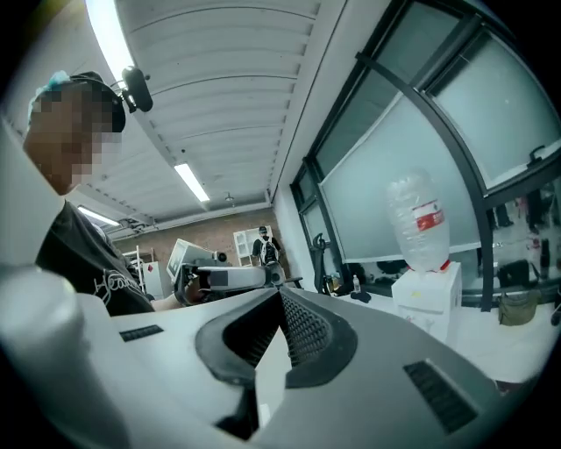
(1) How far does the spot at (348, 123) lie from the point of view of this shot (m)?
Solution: about 1.237 meters
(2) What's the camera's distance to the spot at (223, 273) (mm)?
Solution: about 152 millimeters
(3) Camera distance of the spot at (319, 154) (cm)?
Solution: about 196.2 centimeters
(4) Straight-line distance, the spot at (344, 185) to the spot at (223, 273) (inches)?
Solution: about 68.3 inches
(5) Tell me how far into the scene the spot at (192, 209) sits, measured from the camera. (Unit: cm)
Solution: about 313.5 centimeters
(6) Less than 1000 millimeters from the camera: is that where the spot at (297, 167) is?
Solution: no
